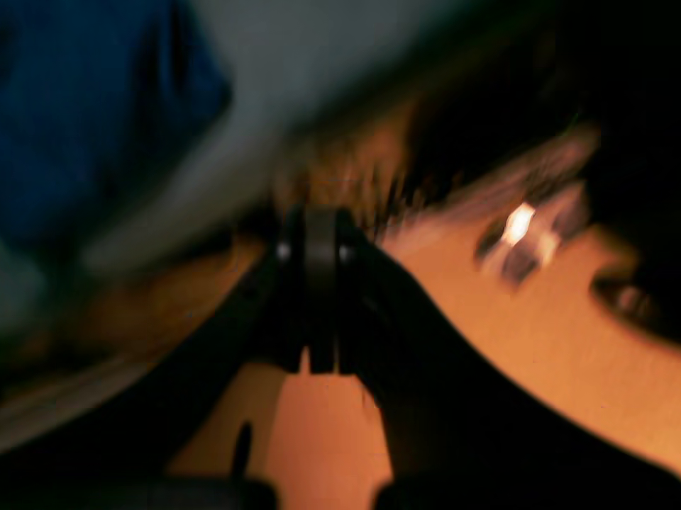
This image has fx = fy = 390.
<question>Is the surface at (x=84, y=212) more distant from the camera than 10 cm? Format: JSON</question>
<answer>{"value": true}</answer>
<question>Depth reading at the surface at (x=82, y=25)? Give it in cm. Format: JSON</question>
<answer>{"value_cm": 24.8}</answer>
<question>So how far away from us is the surface at (x=167, y=212) in this picture? Give it in cm. Format: JSON</question>
<answer>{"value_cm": 25.1}</answer>
<question>How far away does the surface at (x=137, y=232) sit from the point where this was shot? Give it in cm. Format: JSON</question>
<answer>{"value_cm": 26.8}</answer>
<question>Where along the depth axis is the surface at (x=407, y=56), counting from the camera? Give it in cm. Format: JSON</question>
<answer>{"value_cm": 17.8}</answer>
